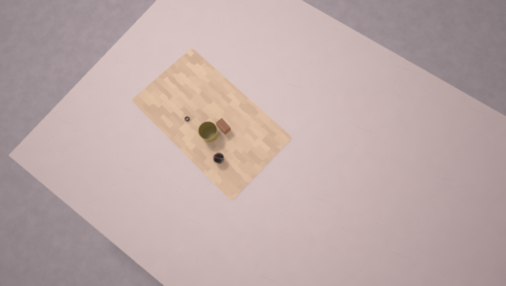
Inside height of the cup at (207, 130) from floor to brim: 4.6 cm
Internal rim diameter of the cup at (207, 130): 6.0 cm
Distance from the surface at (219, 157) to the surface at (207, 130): 10.3 cm
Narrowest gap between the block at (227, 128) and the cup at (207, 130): 0.6 cm
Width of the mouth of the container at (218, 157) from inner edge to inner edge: 3.2 cm
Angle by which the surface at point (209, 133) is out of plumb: 90 degrees
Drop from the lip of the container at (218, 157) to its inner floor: 2.5 cm
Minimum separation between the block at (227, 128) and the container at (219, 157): 6.9 cm
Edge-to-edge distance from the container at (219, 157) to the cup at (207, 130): 4.7 cm
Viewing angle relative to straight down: 14 degrees
